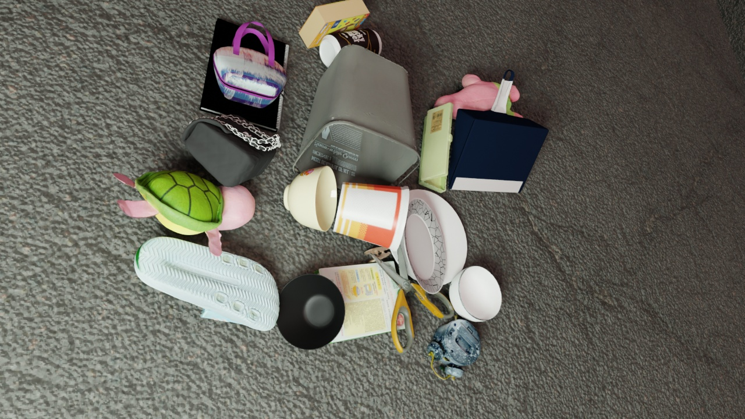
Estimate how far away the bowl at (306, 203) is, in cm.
96.8
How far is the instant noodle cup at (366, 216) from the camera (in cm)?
99.7
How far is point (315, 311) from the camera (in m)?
0.88
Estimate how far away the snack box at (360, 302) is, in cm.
98.7
